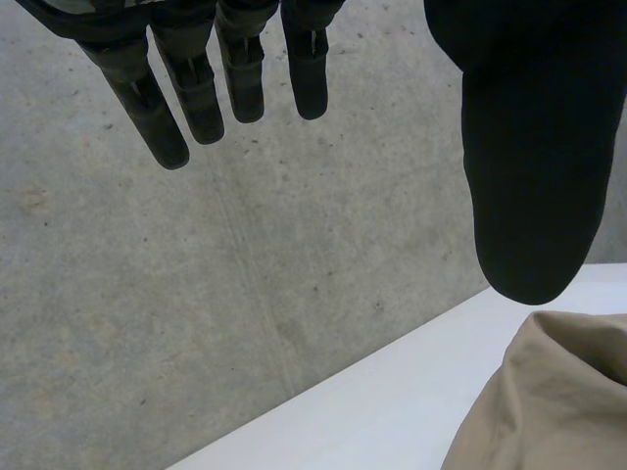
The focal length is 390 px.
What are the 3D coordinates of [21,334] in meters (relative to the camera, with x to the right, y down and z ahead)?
(-0.372, 0.122, 0.483)

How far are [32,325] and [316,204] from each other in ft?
1.488

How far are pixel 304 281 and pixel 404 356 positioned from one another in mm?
213

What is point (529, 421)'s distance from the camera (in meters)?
0.256

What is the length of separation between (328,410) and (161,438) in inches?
9.52

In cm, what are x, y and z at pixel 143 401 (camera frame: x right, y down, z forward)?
(-24.1, 23.1, 53.8)

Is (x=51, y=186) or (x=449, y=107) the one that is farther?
(x=449, y=107)

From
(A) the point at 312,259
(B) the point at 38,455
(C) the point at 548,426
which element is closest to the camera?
(C) the point at 548,426

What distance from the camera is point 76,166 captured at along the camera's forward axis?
1.730ft

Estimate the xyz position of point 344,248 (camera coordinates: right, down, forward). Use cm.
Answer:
(5.5, 1.8, 71.0)

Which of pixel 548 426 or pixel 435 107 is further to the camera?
pixel 435 107

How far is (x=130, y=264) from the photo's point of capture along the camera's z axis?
1.794 feet

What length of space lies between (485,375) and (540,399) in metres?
0.275

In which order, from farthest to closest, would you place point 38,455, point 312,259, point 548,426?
1. point 312,259
2. point 38,455
3. point 548,426

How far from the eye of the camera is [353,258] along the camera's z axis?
2.351 ft

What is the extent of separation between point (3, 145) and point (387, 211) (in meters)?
0.613

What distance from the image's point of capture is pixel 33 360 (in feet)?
1.595

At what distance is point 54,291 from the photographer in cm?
50.3

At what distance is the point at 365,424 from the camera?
496 mm

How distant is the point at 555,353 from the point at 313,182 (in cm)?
49.9

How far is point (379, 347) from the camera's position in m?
0.722

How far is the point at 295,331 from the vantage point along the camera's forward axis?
2.138 feet

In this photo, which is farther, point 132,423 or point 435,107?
point 435,107
